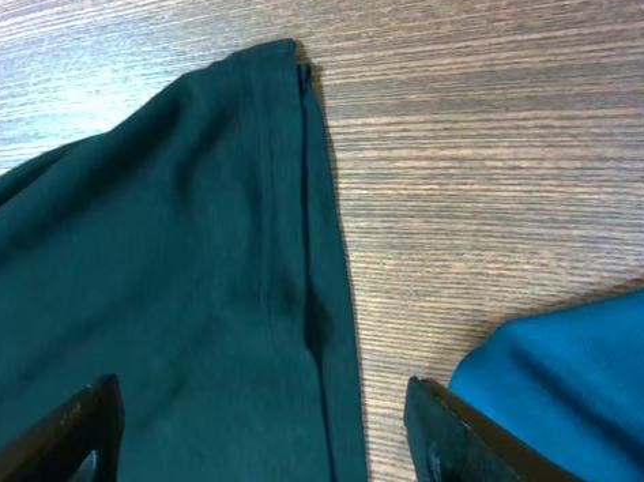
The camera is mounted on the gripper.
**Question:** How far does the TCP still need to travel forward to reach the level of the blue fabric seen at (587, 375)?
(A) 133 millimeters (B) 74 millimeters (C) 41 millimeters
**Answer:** (C) 41 millimeters

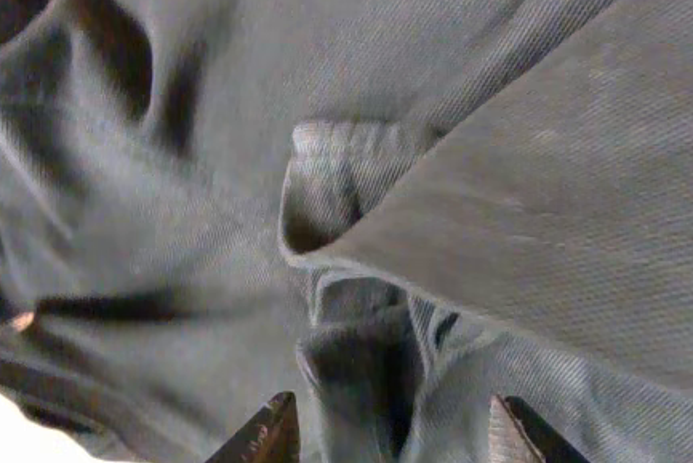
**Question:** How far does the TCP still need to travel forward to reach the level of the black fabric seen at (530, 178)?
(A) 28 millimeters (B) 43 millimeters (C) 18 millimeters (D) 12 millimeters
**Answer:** (B) 43 millimeters

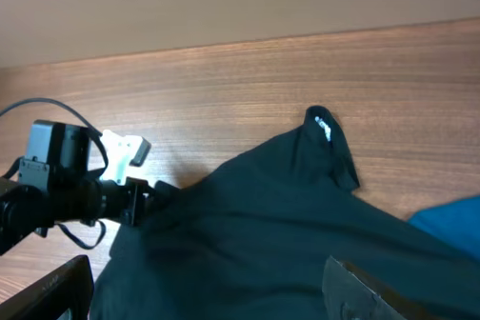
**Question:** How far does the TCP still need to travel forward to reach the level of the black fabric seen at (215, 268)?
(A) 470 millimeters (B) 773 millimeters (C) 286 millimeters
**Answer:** (C) 286 millimeters

